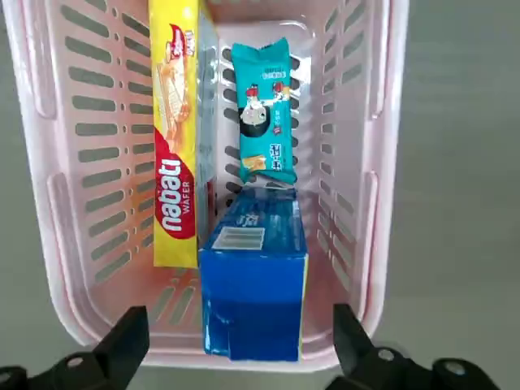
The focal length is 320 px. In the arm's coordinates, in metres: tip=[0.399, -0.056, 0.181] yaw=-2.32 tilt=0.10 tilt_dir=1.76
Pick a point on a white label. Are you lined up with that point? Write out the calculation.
White label: pixel (239, 238)
Spot straight below the gripper: (244, 303)
Offset right in the image ≈ -0.005 m
Offset up in the image ≈ 0.027 m
Image right, in the arm's axes = (cos(yaw), sin(yaw)) = (cos(-2.32), sin(-2.32)) = (-0.681, -0.732)
Image up, in the arm's axes = (-sin(yaw), cos(yaw)) = (0.732, -0.681)
Move = offset right * image right + offset up * image up = -0.005 * (-0.681, -0.732) + 0.027 * (0.732, -0.681) = (0.023, -0.015) m
Goal = tip + move = (0.399, -0.056) + (0.023, -0.015) = (0.422, -0.071) m
Distance to move = sqrt(0.023^2 + (-0.015)^2) = 0.027 m
Lined up (within 0.02 m)? 0.027 >= 0.02, so no
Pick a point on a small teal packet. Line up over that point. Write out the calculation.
Small teal packet: pixel (265, 113)
Spot straight below the gripper: (244, 303)
Offset right in the image ≈ 0.004 m
Offset up in the image ≈ 0.100 m
Image right, in the arm's axes = (cos(yaw), sin(yaw)) = (cos(-2.32), sin(-2.32)) = (-0.681, -0.732)
Image up, in the arm's axes = (-sin(yaw), cos(yaw)) = (0.732, -0.681)
Move = offset right * image right + offset up * image up = 0.004 * (-0.681, -0.732) + 0.100 * (0.732, -0.681) = (0.070, -0.071) m
Goal = tip + move = (0.399, -0.056) + (0.070, -0.071) = (0.469, -0.127) m
Distance to move = sqrt(0.070^2 + (-0.071)^2) = 0.100 m
Lined up before moving (within 0.02 m)? 0.100 >= 0.02, so no
